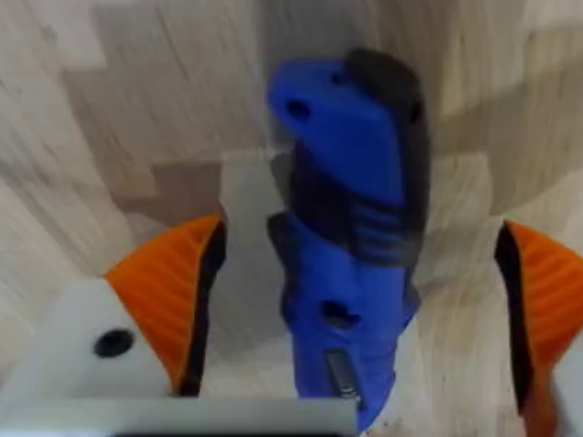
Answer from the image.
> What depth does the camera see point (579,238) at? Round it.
Roughly 22cm
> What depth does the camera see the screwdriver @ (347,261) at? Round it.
Roughly 17cm
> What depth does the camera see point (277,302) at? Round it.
Roughly 25cm
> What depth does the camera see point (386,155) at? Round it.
Roughly 17cm
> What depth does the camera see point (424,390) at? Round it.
Roughly 31cm
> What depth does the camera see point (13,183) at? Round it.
Roughly 19cm
